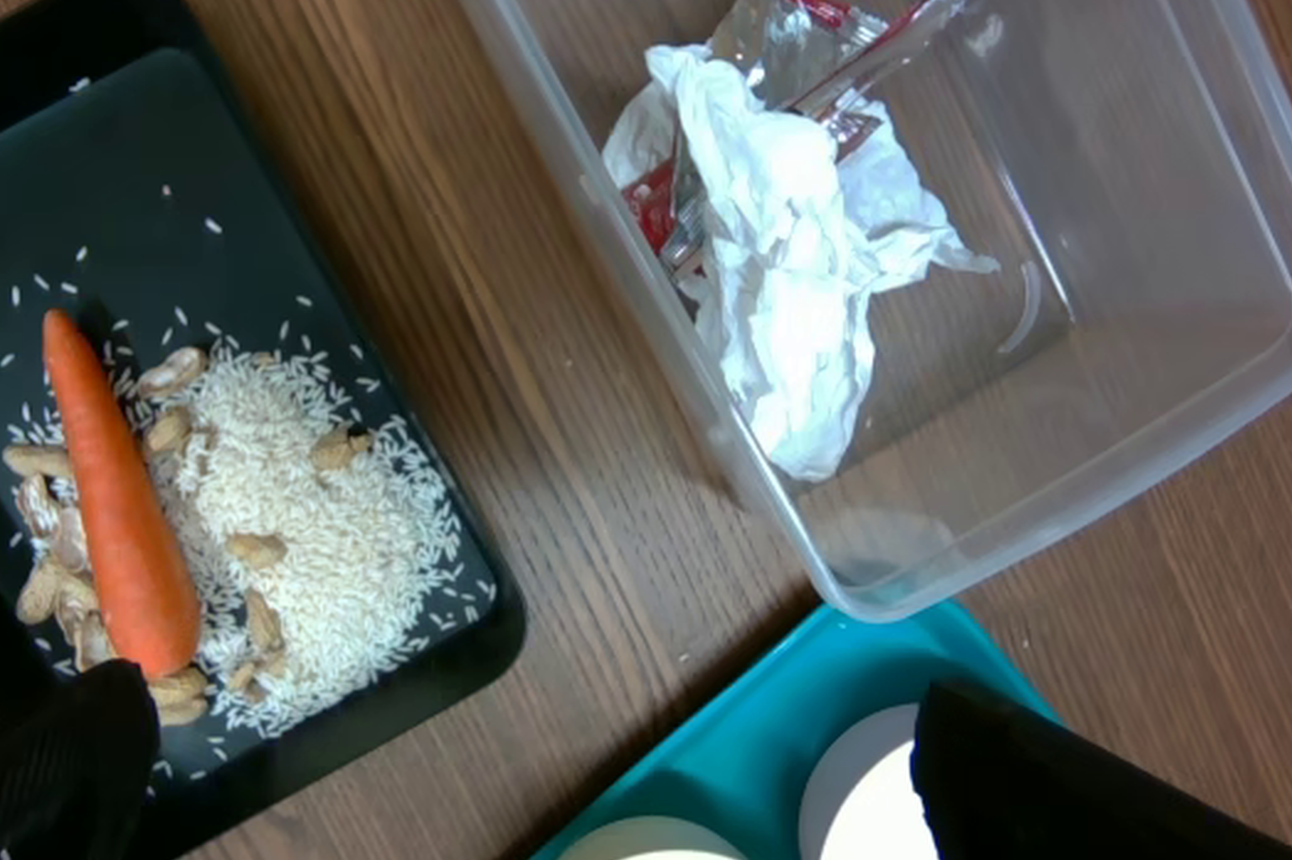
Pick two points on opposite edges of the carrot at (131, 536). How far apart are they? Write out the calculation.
True size ≈ 12.5 cm
Endpoints: (82, 336), (166, 673)
Size in pixels = sqrt((166 - 82)^2 + (673 - 336)^2) = 347 px
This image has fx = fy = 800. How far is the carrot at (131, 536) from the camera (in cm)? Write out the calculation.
Distance = focal length * true size / size in pixels = 800 * 12.5 / 347 = 28.8 cm
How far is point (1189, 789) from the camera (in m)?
0.346
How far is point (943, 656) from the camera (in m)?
0.332
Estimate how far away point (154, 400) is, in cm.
29.5
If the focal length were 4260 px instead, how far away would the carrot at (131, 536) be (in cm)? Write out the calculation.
Distance = focal length * true size / size in pixels = 4260 * 12.5 / 347 = 153.5 cm
